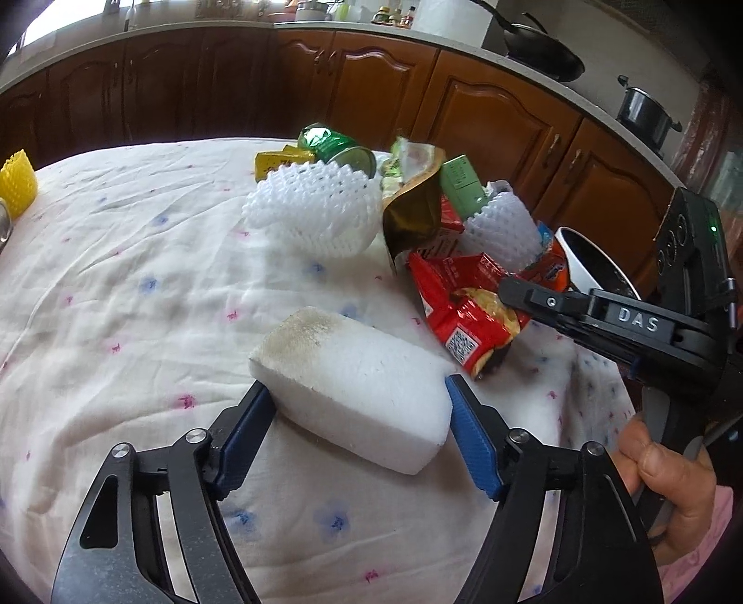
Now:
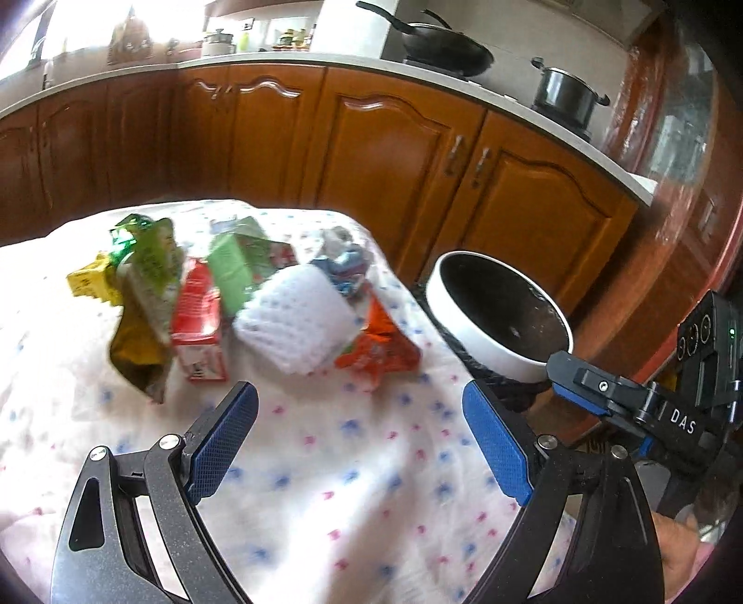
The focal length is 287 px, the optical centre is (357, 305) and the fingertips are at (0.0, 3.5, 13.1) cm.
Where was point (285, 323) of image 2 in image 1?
[503, 234]
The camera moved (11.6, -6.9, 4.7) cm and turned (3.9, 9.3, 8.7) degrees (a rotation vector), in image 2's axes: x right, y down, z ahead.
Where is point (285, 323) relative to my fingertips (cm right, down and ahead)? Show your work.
Same point in image 1: (503, 234)
Lens distortion: too large to triangulate
Depth ≈ 16.0 cm
Right of the camera = (x - centre x) × depth / focal length = (285 - 357) × 16.0 / 287 = -4.0 cm
Down from the camera = (y - centre y) × depth / focal length = (323 - 305) × 16.0 / 287 = 1.0 cm
Offset = (right, down, depth) - fingertips = (-4.0, 1.0, 16.0) - (0.0, 3.5, 13.1) = (-4.0, -2.5, 2.9) cm
Would closing now pinch that exact spot? no
